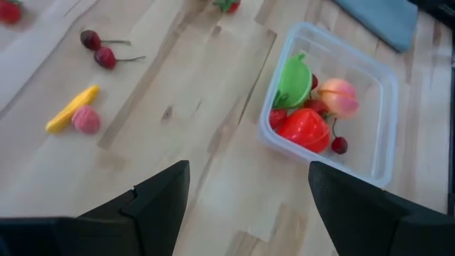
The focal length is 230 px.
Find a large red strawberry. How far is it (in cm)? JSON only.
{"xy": [306, 129], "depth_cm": 26.2}
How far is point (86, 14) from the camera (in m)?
0.28
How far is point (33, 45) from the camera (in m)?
0.25
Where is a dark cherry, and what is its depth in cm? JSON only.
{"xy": [338, 145], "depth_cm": 31.3}
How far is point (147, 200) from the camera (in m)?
0.07
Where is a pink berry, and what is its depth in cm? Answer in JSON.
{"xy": [87, 119], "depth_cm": 23.1}
